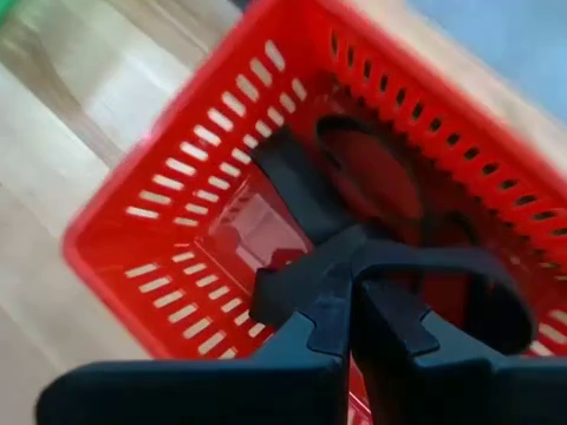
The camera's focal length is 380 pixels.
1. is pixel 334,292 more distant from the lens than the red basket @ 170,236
No
